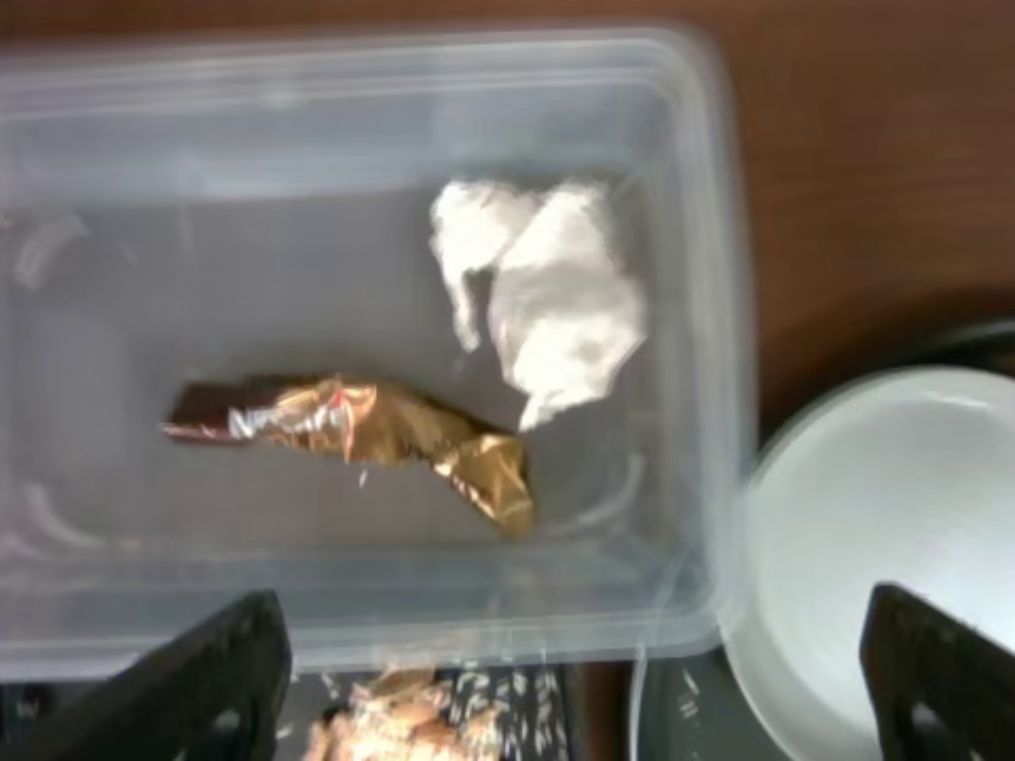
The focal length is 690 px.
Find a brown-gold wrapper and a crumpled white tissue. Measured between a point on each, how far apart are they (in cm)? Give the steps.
Brown-gold wrapper: pixel (358, 425), depth ≈ 27.8 cm
Crumpled white tissue: pixel (536, 297), depth ≈ 26.7 cm
Offset across the image ≈ 8.9 cm
Depth offset = 27.8 - 26.7 = 1.1 cm
Distance = √(offset across the image² + depth offset²) = √(8.9² + 1.1²) = 9.0 cm
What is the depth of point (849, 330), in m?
0.309
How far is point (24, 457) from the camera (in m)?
0.307
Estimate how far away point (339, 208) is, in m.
0.306
